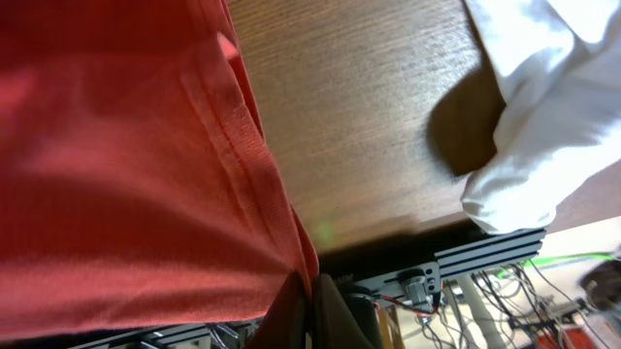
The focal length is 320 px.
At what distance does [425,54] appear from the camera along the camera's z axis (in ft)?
0.58

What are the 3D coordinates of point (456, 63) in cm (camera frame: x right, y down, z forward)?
(8.7, -6.4, 18.2)

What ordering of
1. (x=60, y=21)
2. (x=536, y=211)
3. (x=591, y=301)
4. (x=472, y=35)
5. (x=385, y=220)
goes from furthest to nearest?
(x=591, y=301)
(x=385, y=220)
(x=536, y=211)
(x=472, y=35)
(x=60, y=21)

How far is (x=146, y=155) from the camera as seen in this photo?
0.557 feet

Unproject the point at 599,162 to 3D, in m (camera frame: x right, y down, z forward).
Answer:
(0.157, -0.006, 0.168)

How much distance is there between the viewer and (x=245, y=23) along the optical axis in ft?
0.52

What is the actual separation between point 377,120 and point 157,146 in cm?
13.3

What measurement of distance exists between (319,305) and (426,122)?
0.560ft

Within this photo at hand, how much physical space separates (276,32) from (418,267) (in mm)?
229

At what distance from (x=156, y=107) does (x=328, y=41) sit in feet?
0.32

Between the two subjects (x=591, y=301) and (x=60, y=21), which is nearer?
(x=60, y=21)

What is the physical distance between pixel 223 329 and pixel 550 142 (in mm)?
344

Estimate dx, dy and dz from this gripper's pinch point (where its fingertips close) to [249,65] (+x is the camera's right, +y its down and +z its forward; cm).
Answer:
(-3.1, -9.4, 7.7)

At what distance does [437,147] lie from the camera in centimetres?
22.6

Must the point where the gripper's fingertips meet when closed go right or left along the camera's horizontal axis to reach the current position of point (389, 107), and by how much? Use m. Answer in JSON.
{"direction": "right", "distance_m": 0.052}

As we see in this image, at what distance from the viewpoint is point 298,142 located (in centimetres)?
21.1

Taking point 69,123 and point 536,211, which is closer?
point 69,123

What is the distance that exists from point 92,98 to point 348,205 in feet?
0.61

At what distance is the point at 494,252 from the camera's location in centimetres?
29.8

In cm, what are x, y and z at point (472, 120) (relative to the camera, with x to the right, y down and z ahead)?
(11.1, -3.6, 21.2)

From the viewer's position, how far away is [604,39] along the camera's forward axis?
152 millimetres

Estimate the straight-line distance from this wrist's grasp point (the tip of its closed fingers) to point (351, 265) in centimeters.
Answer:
22.7

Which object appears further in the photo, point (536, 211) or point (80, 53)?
point (536, 211)

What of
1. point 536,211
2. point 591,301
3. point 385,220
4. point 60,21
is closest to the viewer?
point 60,21

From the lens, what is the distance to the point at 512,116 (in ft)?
0.64

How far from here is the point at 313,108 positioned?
19.4 centimetres

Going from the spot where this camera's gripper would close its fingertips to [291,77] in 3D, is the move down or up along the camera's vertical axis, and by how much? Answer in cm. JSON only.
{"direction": "up", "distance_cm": 9.0}
